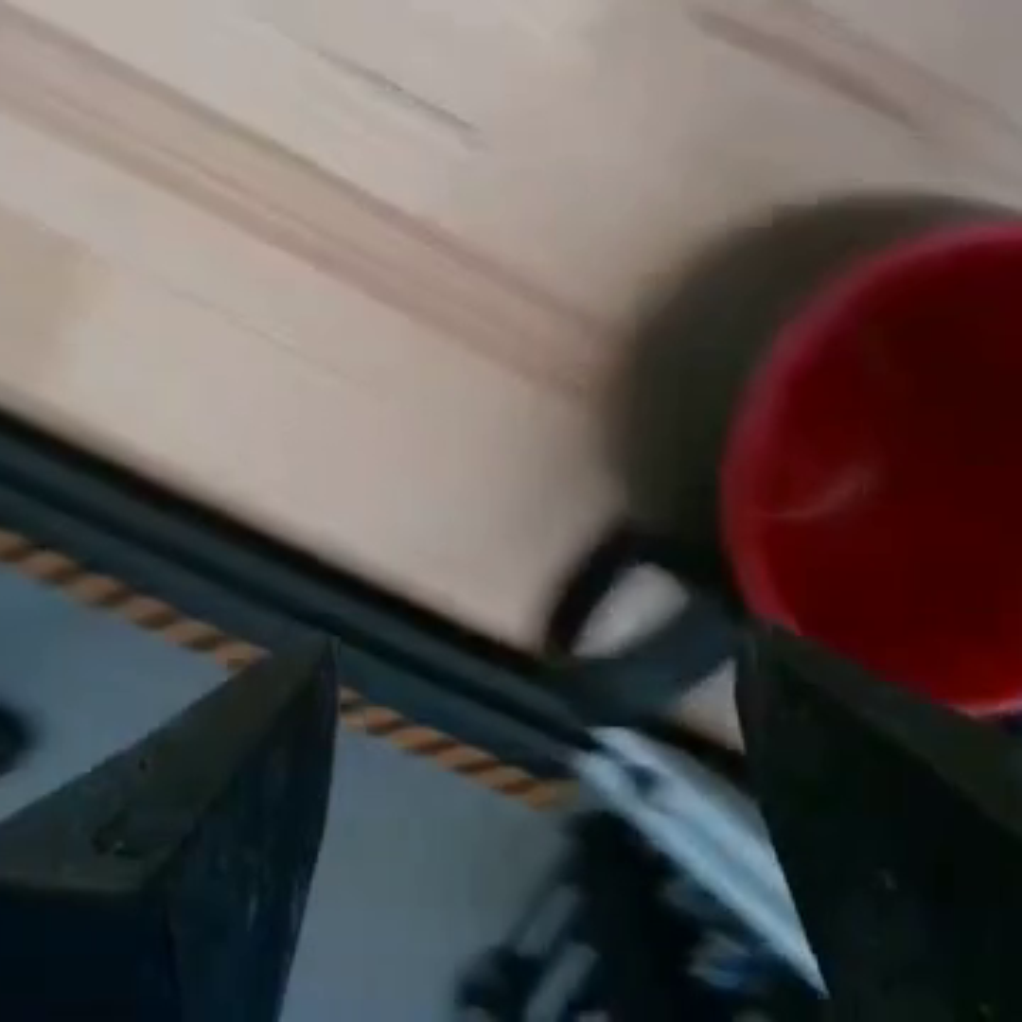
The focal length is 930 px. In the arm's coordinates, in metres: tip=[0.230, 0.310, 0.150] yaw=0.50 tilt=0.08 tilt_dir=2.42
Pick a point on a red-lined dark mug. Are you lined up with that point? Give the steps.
Red-lined dark mug: at (924, 413)
Going straight down, the gripper lands at: (505, 416)
Error right in the image: about 0.112 m
Error up in the image: about 0.004 m
Image right, in the arm's axes = (cos(yaw), sin(yaw)) = (cos(0.50), sin(0.50)) = (0.878, 0.479)
Image up, in the arm's axes = (-sin(yaw), cos(yaw)) = (-0.479, 0.878)
Move = error right * image right + error up * image up = 0.112 * (0.878, 0.479) + 0.004 * (-0.479, 0.878) = (0.096, 0.057) m
New position = tip + move = (0.230, 0.310) + (0.096, 0.057) = (0.326, 0.367) m
Distance to move = sqrt(0.096^2 + 0.057^2) = 0.112 m
Lined up (within 0.02 m)? 0.112 >= 0.02, so no
